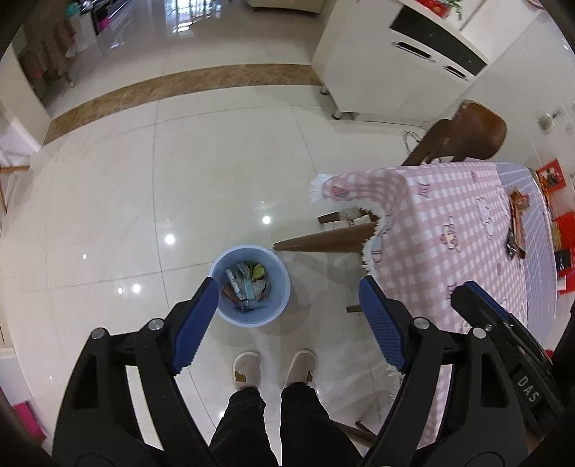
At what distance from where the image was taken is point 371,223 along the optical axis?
41.5 cm

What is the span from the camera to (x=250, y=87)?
1179 mm

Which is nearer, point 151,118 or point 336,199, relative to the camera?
point 336,199

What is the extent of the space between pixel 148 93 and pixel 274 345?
5.128 feet

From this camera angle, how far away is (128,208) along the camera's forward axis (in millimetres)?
821

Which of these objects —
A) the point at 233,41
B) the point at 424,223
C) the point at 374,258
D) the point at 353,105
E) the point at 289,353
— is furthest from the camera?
the point at 233,41

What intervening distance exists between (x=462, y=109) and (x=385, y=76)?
86.9 cm

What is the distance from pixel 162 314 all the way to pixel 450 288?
94.0 centimetres

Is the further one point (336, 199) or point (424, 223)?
point (336, 199)

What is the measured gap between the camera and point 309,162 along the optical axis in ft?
3.617

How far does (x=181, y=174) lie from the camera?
0.928 meters

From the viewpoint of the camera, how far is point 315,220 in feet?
3.337

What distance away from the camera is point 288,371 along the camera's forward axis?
0.780m

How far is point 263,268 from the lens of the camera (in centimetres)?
81.5

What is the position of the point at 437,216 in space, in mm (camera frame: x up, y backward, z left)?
(7, -256, -204)

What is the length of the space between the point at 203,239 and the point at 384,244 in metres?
0.761

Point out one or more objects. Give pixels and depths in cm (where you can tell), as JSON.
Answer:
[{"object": "blue bin", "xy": [251, 286], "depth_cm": 78.2}, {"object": "blurry wrappers", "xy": [518, 223]}]

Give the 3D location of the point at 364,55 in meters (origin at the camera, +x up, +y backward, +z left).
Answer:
(0.813, -0.809, -0.370)
